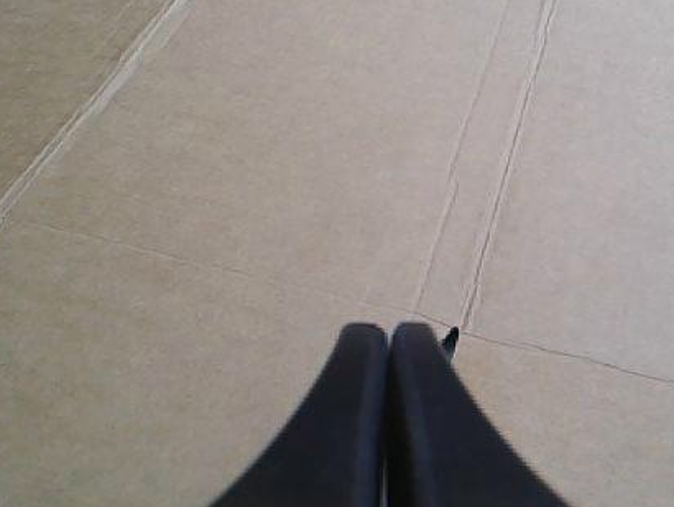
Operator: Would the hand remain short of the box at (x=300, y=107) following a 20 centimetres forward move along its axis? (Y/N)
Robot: Y
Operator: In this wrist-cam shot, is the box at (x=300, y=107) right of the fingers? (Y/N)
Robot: N
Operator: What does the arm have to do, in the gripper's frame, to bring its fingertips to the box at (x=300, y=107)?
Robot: 3.6 centimetres left; 2.8 centimetres down; 23.7 centimetres forward
